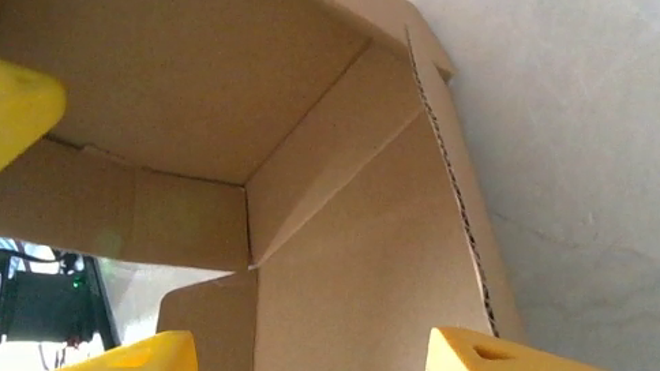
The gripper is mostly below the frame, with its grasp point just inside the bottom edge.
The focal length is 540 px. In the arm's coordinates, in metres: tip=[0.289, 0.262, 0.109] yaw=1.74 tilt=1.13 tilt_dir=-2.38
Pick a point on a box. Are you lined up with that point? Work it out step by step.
Box: pixel (258, 128)
Where the gripper would land if lowered vertically: (570, 362)
Error right in the image ≈ -0.124 m
Error up in the image ≈ 0.112 m
Image right, in the arm's axes = (cos(yaw), sin(yaw)) = (cos(1.74), sin(1.74)) = (-0.168, 0.986)
Image up, in the arm's axes = (-sin(yaw), cos(yaw)) = (-0.986, -0.168)
Move = error right × image right + error up × image up = -0.124 × (-0.168, 0.986) + 0.112 × (-0.986, -0.168) = (-0.090, -0.141) m
Goal = tip + move = (0.289, 0.262) + (-0.090, -0.141) = (0.199, 0.121) m
Length of the move = √((-0.090)² + (-0.141)²) = 0.167 m
Lined up (within 0.02 m)? 0.167 ≥ 0.02, so no
